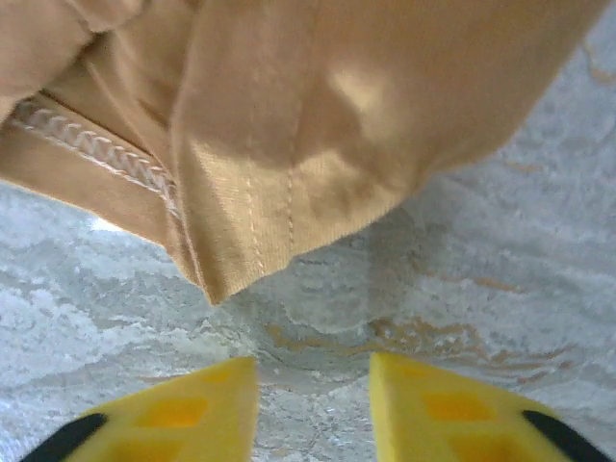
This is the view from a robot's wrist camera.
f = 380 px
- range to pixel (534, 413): 6.3 centimetres.
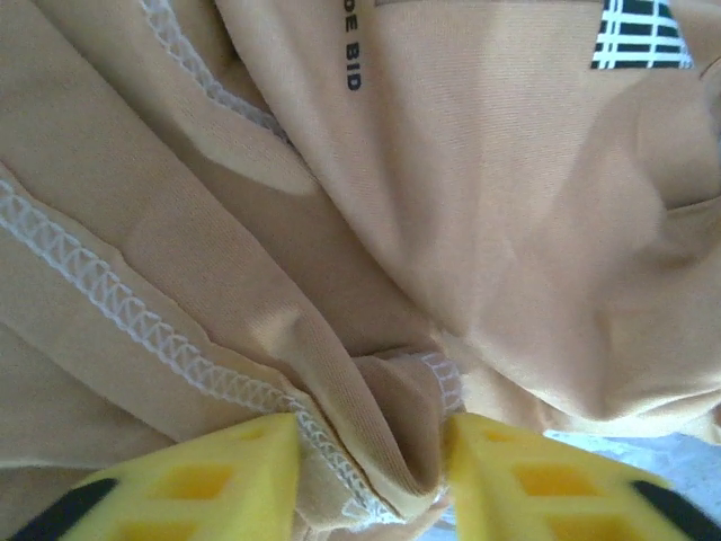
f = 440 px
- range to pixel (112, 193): 7.7 centimetres.
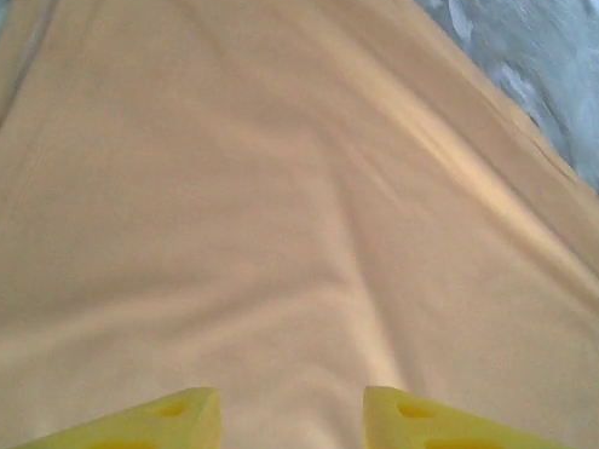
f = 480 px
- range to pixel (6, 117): 17.5 centimetres.
